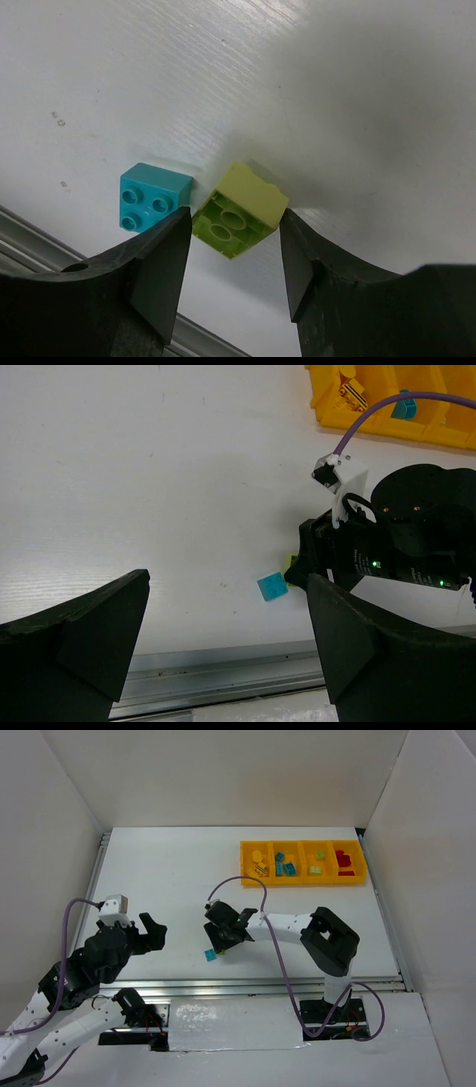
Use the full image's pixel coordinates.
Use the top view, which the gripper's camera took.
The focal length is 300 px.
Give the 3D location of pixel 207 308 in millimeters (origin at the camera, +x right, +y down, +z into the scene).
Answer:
(-20, 86, 197)

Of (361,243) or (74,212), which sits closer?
(361,243)

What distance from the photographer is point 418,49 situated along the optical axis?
114 millimetres

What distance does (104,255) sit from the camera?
0.09m

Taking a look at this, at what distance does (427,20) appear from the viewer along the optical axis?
109mm

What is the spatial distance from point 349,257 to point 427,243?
8.7 centimetres

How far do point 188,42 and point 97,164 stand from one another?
85 mm

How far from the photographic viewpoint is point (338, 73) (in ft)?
0.41

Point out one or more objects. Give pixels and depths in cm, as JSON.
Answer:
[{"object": "blue brick", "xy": [151, 196], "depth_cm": 14.7}, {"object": "light green brick", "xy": [243, 209], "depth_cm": 13.3}]

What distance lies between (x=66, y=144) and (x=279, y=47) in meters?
0.13

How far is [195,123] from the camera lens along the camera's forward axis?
0.478ft

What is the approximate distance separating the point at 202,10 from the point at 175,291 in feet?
0.38

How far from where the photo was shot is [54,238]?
20.2 centimetres

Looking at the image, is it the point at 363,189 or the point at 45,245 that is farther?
the point at 45,245

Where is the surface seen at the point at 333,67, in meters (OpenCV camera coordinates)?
(0.040, -0.046, 0.123)

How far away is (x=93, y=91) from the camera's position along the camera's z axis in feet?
0.49

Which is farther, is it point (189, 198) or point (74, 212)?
point (74, 212)

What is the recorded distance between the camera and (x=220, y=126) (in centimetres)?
14.4
